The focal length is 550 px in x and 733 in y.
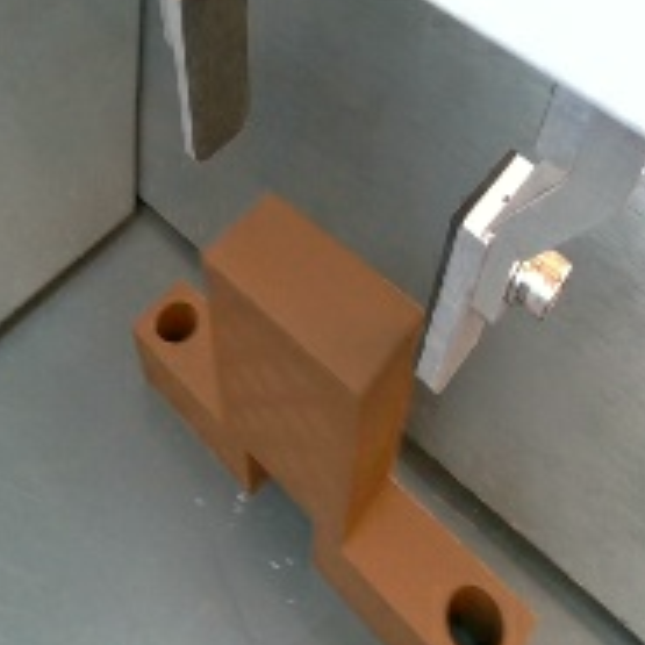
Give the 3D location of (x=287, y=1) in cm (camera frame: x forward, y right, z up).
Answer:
(27.7, -1.8, 12.1)

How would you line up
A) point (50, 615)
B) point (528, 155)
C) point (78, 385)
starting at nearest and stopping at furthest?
point (50, 615) < point (528, 155) < point (78, 385)

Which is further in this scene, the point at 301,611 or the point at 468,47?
the point at 468,47

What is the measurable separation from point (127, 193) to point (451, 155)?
18.2 cm

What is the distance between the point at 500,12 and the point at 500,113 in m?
0.171

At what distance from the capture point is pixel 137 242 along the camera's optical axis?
30.8cm

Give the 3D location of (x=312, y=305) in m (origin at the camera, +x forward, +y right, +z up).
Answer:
(0.153, -0.003, 0.004)

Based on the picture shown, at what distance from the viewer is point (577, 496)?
21.4cm

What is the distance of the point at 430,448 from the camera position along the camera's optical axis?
9.33 inches

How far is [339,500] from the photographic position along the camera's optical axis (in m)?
0.172

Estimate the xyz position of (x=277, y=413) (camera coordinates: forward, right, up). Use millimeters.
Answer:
(175, -15, -22)

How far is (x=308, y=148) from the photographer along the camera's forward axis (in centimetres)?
27.0

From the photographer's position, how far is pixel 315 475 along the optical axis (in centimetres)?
17.6

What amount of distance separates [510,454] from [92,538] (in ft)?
0.568

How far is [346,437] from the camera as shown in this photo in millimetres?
151

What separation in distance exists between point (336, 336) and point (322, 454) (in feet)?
0.110

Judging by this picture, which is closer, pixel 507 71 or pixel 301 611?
pixel 301 611

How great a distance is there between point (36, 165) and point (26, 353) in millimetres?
76

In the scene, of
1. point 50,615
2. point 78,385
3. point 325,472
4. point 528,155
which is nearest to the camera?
point 325,472

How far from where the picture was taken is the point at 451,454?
23.3 centimetres

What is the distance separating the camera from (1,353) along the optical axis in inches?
10.37

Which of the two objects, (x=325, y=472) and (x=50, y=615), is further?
(x=50, y=615)

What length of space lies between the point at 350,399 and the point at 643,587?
13.8 cm
